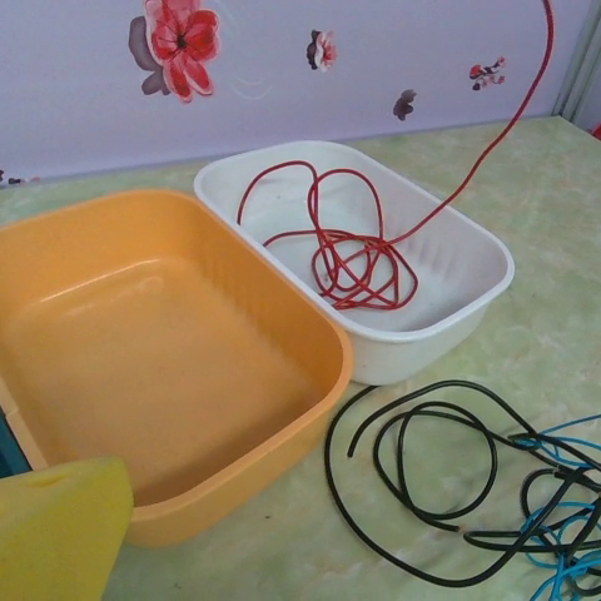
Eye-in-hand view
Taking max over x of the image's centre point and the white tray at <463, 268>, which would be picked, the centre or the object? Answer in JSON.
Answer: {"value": "the object"}
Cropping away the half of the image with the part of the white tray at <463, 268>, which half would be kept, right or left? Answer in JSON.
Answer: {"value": "left"}
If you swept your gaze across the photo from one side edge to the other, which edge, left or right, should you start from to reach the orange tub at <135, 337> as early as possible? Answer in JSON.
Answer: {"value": "left"}
